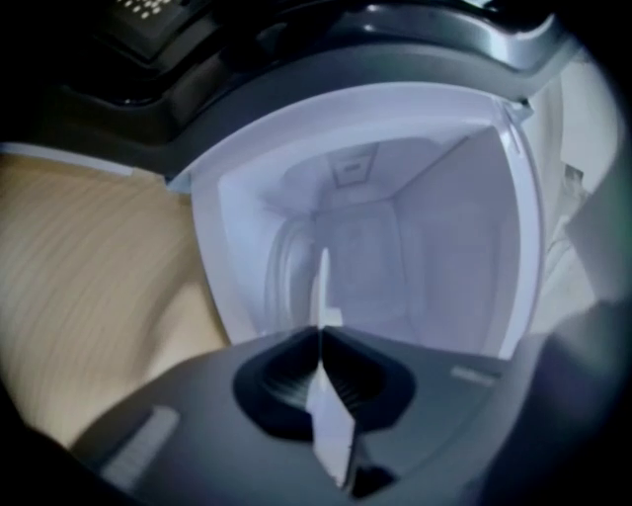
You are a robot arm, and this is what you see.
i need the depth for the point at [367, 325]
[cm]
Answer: The point at [367, 325] sits about 30.1 centimetres away.
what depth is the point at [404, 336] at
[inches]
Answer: The point at [404, 336] sits about 9.9 inches away.
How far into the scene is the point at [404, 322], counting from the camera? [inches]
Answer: 10.7 inches from the camera.
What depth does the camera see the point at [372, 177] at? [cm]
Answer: Close to 20.6 centimetres.
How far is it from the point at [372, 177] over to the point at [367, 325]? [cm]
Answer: About 29.4 centimetres, straight-line.
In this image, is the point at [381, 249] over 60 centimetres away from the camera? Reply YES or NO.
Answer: NO
